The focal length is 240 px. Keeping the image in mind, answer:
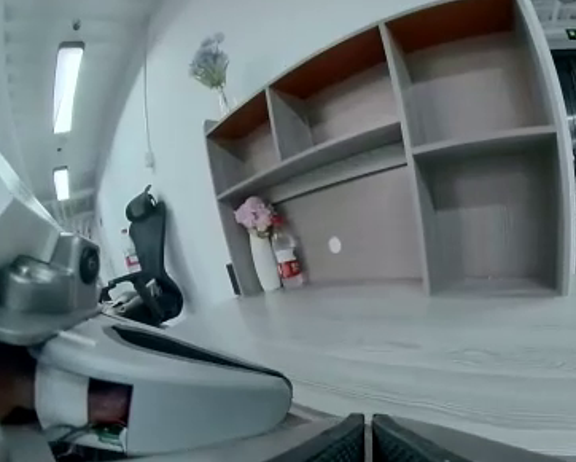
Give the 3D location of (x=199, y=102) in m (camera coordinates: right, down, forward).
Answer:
(-0.428, -0.599, 1.156)

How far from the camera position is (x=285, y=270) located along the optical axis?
2.551 feet

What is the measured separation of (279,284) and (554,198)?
2.564 ft

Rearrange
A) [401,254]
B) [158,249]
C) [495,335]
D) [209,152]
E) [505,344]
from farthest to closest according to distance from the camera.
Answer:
[158,249]
[209,152]
[401,254]
[495,335]
[505,344]

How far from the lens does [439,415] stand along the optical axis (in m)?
0.13

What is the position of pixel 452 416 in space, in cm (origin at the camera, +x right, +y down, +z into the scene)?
(12.1, 14.1, 11.8)

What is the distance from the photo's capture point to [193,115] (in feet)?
3.98

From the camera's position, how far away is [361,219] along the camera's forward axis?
0.63 metres

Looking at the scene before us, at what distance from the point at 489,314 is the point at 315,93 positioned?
2.284 feet

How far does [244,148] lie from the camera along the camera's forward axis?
2.976 feet

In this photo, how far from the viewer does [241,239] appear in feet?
2.79

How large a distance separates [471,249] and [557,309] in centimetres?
25.0

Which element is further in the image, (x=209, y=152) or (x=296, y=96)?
(x=209, y=152)

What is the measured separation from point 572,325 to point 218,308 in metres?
0.87

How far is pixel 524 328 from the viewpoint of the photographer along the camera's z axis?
0.598 ft

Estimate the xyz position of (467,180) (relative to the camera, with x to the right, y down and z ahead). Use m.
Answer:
(0.364, -0.129, 0.428)

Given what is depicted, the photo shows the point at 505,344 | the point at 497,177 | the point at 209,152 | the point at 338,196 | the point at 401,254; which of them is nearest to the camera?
the point at 505,344

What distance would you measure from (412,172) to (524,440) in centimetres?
41.9

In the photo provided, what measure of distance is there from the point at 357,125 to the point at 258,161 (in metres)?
0.37

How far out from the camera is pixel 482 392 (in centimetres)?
12.6

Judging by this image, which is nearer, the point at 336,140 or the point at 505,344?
the point at 505,344

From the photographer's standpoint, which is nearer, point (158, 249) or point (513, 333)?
point (513, 333)

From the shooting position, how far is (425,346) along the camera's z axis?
23.0 cm
